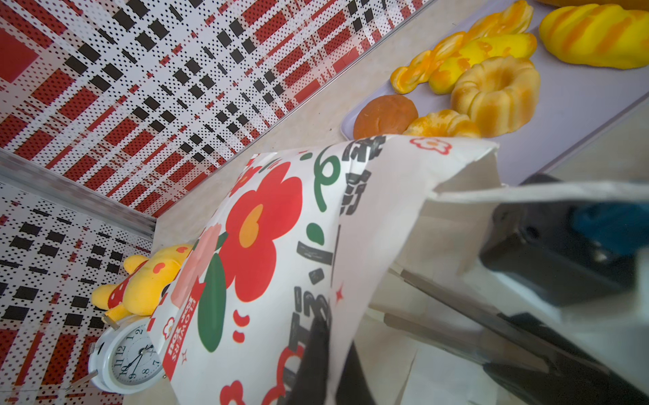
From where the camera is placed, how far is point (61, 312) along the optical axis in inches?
15.65

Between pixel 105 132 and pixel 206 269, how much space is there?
1.617 feet

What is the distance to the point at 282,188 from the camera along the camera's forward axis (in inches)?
5.85

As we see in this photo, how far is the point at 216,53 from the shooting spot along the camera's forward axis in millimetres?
451

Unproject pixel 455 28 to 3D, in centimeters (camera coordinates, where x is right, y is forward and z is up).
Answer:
(23.0, 39.2, 28.5)

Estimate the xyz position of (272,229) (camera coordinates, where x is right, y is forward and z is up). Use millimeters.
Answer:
(-30, 136, -15)

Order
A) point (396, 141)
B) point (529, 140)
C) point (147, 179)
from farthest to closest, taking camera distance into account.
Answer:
point (147, 179) → point (529, 140) → point (396, 141)

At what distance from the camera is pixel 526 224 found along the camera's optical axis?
0.255 ft

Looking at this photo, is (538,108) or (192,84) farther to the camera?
(192,84)

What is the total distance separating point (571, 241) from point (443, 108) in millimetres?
298

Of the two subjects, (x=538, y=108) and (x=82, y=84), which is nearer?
(x=538, y=108)

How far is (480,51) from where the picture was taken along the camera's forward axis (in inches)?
11.56

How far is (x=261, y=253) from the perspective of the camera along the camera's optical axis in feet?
0.437

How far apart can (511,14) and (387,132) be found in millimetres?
243

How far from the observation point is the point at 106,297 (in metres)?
0.377

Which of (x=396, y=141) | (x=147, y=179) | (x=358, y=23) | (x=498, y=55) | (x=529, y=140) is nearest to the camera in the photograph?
(x=396, y=141)

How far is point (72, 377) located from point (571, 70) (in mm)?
804

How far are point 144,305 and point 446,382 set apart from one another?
1.195 ft

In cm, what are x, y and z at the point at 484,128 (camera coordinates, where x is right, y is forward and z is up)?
(18.6, 26.1, 8.1)

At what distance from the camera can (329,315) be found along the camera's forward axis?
0.291 ft

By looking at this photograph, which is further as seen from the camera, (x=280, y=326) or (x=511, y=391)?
(x=511, y=391)

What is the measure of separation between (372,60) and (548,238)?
0.489m

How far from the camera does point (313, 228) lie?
0.118 m
